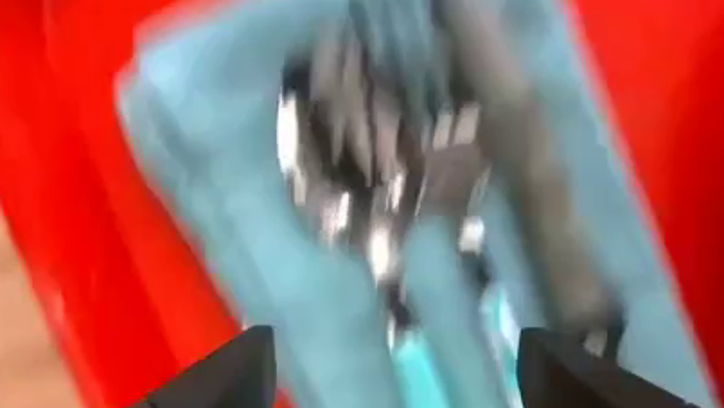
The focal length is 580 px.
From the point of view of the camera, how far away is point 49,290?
0.502 feet

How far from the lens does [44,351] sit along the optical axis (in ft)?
0.587

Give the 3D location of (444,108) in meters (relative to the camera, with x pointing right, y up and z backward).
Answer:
(0.023, 0.026, -0.165)

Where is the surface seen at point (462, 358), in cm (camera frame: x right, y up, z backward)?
(3.0, -4.6, -17.1)

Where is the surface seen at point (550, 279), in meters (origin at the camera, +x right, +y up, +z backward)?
(0.056, -0.022, -0.171)

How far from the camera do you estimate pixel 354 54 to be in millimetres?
160

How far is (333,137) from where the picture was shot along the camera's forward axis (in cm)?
16.2

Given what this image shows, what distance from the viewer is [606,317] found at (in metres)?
0.174

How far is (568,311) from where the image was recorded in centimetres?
17.2

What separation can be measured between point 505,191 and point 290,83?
0.067 meters

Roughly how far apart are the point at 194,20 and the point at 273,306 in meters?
0.081

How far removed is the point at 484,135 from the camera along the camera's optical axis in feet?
0.546

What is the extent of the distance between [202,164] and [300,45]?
0.042 metres

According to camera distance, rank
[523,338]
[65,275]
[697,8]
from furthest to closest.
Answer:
[697,8] → [65,275] → [523,338]

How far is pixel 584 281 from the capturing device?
17.3cm

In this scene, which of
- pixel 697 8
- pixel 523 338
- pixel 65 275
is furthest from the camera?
pixel 697 8

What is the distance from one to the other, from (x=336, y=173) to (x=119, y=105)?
62 mm

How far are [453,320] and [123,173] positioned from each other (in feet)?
0.346

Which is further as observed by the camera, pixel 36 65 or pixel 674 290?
pixel 674 290

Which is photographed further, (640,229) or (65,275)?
(640,229)

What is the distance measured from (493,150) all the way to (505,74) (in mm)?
21

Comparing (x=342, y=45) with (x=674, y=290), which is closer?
(x=342, y=45)

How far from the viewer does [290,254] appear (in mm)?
166
